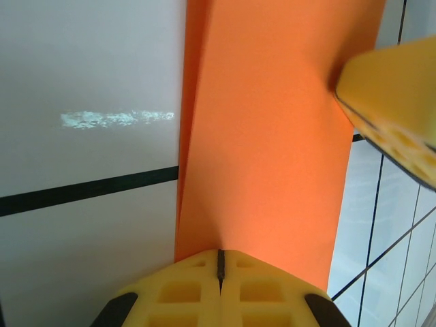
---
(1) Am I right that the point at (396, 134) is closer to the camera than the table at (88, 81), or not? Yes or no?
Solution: No
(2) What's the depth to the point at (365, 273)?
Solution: 19.6 centimetres or so.
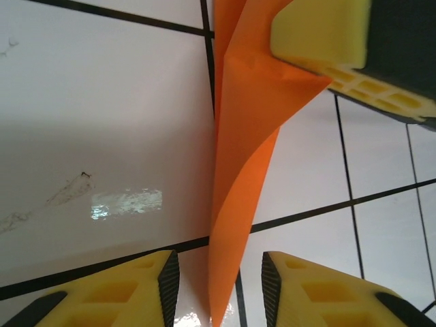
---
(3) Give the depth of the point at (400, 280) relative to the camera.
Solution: It's roughly 20.3 centimetres from the lens.
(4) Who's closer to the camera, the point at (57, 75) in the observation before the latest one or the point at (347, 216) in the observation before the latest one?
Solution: The nearer one is the point at (57, 75) in the observation before the latest one.
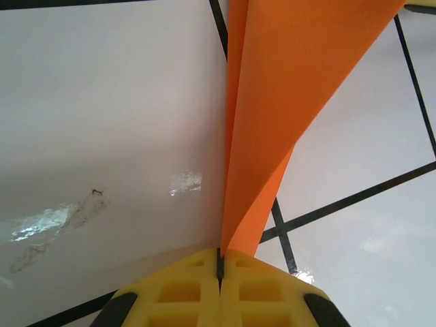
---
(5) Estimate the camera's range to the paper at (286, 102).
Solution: Around 9.0 centimetres.
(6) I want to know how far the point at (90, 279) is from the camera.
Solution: Depth: 8.5 centimetres.
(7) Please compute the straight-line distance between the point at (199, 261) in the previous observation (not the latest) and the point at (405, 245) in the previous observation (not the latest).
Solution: roughly 18.7 centimetres
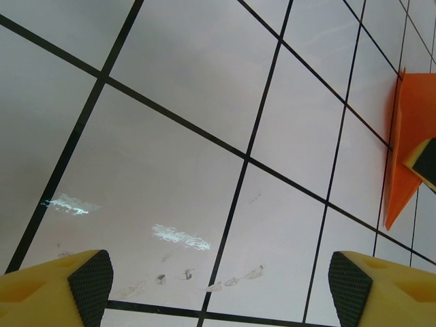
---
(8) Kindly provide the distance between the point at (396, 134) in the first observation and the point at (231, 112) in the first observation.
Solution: Estimated: 5.7 centimetres.
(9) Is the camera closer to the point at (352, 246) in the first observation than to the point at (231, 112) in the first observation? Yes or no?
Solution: No
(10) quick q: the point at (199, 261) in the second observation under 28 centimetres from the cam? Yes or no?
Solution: Yes
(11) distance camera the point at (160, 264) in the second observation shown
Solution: The camera is 7.9 centimetres from the point at (160, 264) in the second observation shown.
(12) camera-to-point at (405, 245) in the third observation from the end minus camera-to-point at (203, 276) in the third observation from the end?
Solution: 9.5 centimetres more distance.
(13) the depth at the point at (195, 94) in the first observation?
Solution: It's roughly 7.7 centimetres from the lens.
